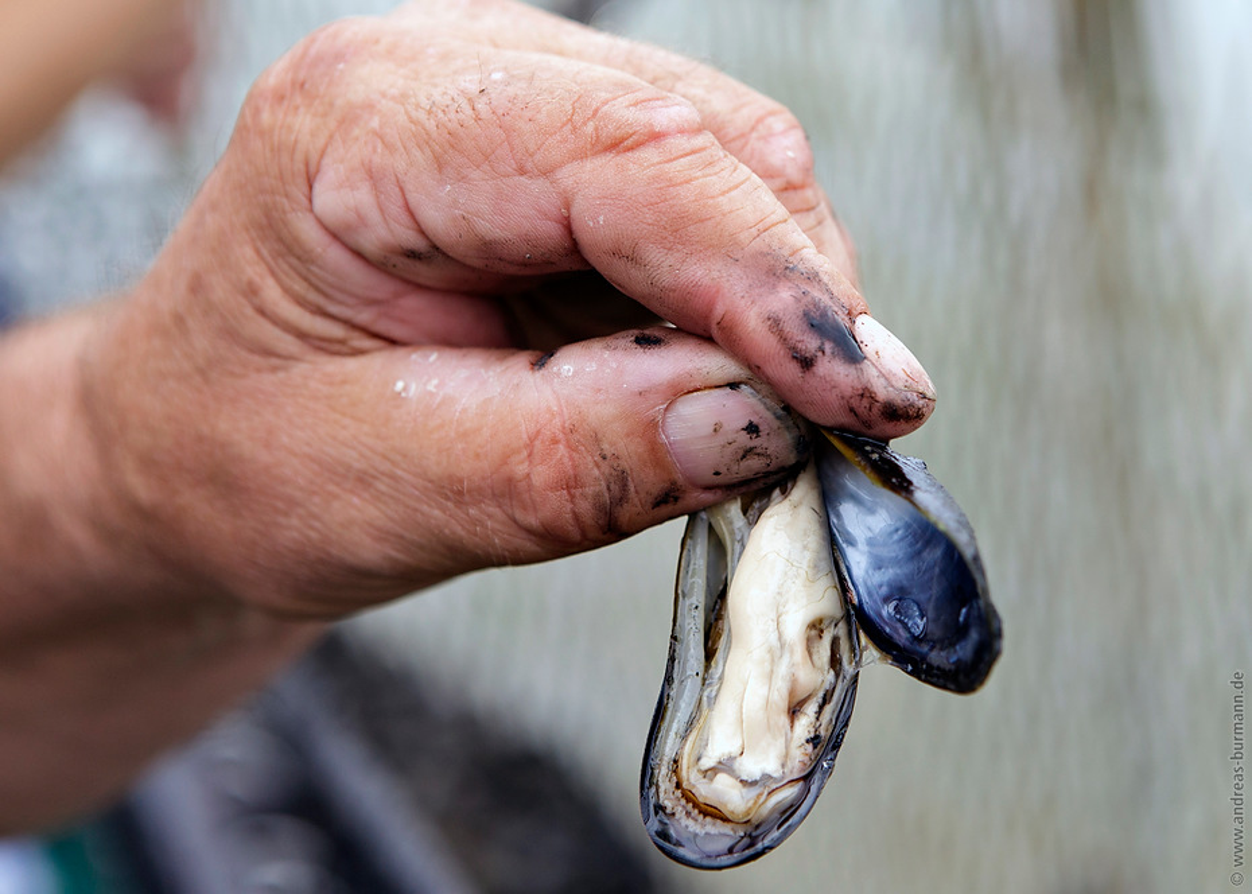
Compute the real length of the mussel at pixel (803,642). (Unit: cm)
6.0 centimeters
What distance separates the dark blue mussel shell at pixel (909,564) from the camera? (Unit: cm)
17.1 centimeters
